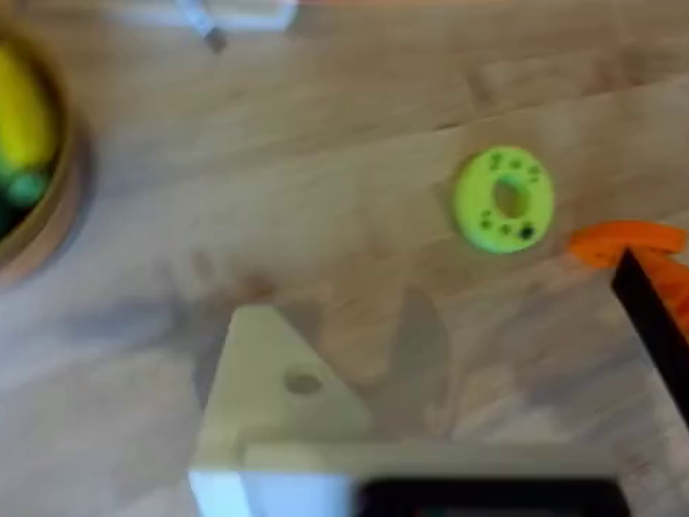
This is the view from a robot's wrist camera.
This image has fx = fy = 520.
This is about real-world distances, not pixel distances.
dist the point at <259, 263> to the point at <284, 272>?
Approximately 0.8 in.
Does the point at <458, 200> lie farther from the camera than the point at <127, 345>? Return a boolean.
True
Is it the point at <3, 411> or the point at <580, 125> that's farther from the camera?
The point at <580, 125>.
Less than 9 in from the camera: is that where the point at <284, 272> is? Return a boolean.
False
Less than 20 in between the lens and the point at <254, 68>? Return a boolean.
True
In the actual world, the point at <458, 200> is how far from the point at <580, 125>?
Approximately 7.0 in.
